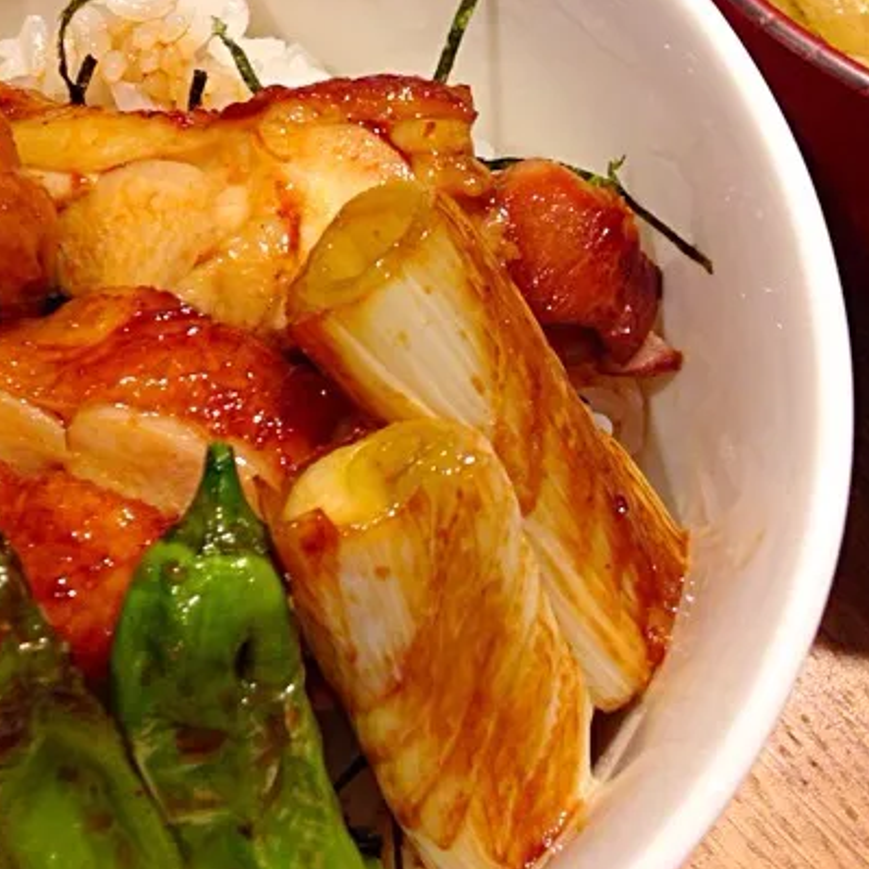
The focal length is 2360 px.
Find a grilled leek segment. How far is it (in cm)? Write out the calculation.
Pixel: (504, 388)
Edge pixels: (343, 210), (665, 645)
Apparent size = √((665 - 343)² + (645 - 210)²) = 541 px
Physical size ≈ 5.4 cm
Depth = focal length × physical size / apparent size = 2360 × 5.4 / 541 = 23.6 cm
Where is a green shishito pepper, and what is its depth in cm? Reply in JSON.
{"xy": [27, 754], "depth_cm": 21.7}
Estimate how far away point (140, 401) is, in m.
0.24
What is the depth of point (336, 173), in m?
0.26
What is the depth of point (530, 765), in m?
0.24
